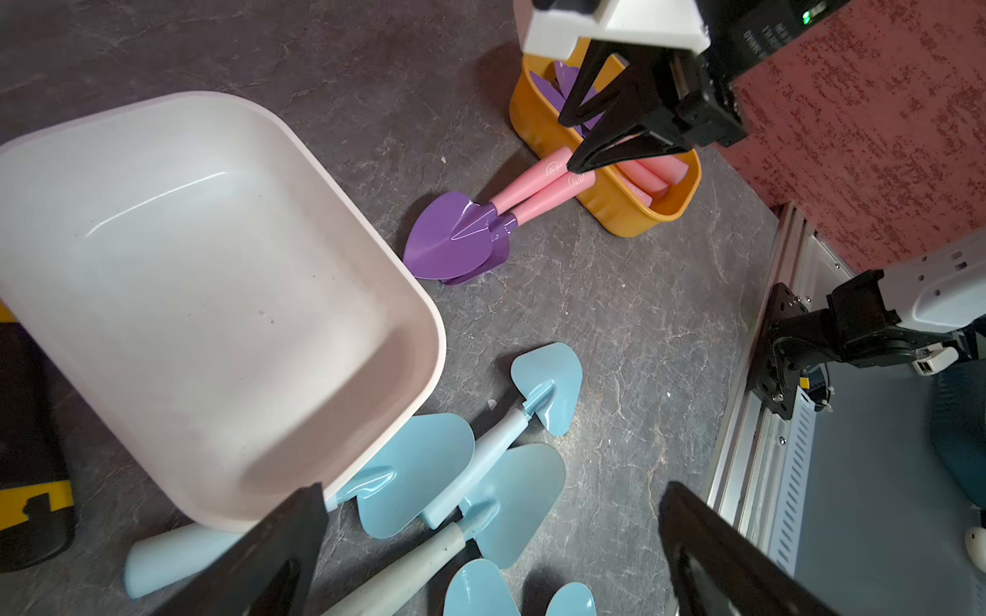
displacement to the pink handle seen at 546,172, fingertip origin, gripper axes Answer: 0.059 metres right, 0.042 metres up and 0.314 metres forward, relative to the hand.
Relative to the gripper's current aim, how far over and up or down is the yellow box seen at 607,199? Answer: Needs 0.134 metres right and 0.011 metres up to point at the yellow box seen at 607,199.
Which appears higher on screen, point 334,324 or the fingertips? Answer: Point 334,324 is higher in the image.
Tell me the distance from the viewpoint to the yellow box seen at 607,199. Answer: About 0.391 metres.
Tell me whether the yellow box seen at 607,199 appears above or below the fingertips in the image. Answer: In the image, the yellow box seen at 607,199 is above the fingertips.
